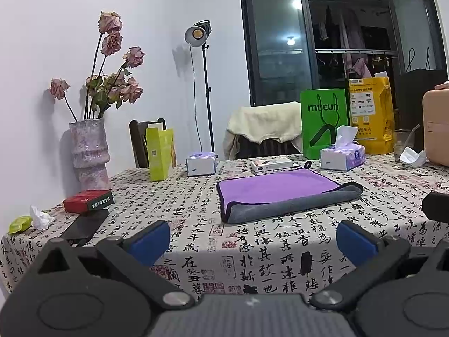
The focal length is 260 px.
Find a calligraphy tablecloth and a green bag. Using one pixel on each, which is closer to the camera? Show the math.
Calligraphy tablecloth: pixel (273, 250), depth ~ 37.2 cm
Green bag: pixel (323, 123), depth ~ 98.7 cm
Comparison: 37.2 < 98.7
Closer: calligraphy tablecloth
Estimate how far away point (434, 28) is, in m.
2.289
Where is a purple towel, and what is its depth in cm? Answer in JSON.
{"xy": [278, 187], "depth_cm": 65.2}
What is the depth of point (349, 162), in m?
0.764
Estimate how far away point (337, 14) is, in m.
3.322
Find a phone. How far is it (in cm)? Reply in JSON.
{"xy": [84, 227], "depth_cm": 43.7}
